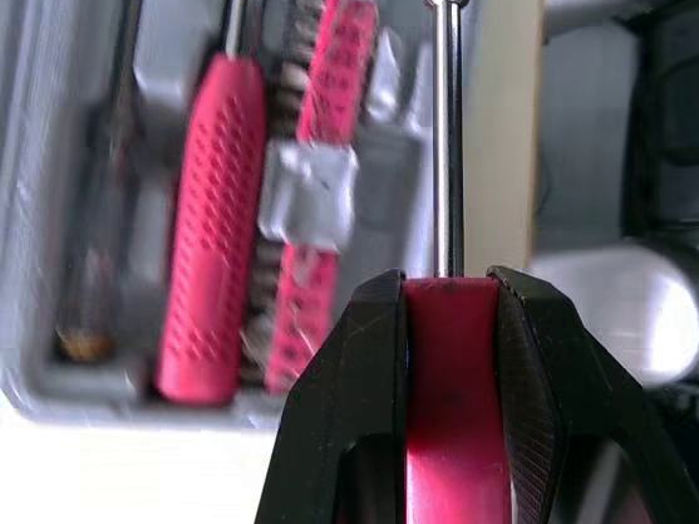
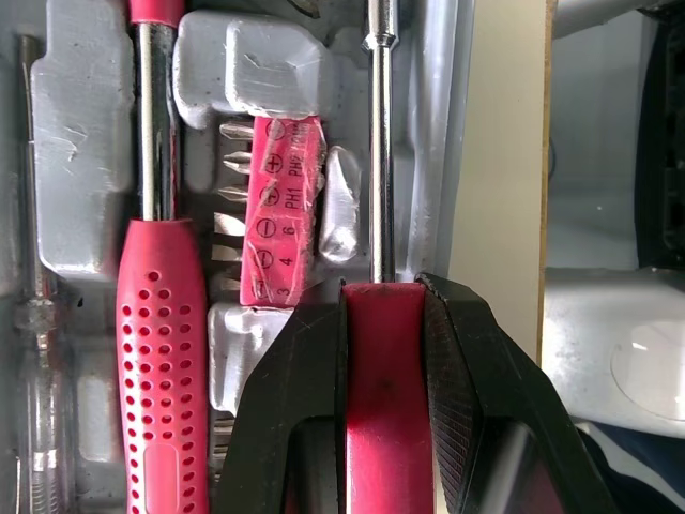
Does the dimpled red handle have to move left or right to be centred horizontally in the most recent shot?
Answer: right
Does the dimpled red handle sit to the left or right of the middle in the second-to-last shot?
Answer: left
